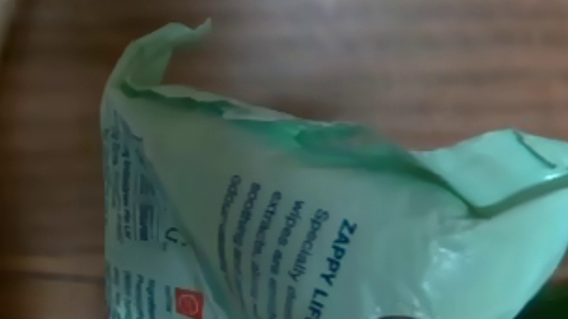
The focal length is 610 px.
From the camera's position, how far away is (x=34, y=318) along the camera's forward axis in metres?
0.150

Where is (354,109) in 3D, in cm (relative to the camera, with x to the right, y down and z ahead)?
(1.7, -1.2, 14.9)

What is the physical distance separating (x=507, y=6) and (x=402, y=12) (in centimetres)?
2.6

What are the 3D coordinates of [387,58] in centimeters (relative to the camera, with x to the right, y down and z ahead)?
(2.5, -2.4, 14.7)

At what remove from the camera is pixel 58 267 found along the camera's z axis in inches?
5.82

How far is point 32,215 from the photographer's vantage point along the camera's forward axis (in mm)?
145

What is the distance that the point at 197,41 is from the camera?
0.141 m

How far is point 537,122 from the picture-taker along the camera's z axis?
15.5cm

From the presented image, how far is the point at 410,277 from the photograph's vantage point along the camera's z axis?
0.073 m

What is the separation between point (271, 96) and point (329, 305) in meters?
0.079

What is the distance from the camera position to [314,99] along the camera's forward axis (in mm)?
147

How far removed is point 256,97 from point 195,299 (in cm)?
5.3

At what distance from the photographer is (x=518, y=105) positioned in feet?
0.503

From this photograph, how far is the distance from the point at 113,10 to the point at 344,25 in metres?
0.052

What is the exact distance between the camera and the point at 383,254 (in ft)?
0.242

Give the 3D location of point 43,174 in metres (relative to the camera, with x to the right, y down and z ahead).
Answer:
(-0.055, 0.004, 0.143)

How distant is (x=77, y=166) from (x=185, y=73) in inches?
1.31

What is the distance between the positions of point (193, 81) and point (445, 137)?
6.3 centimetres
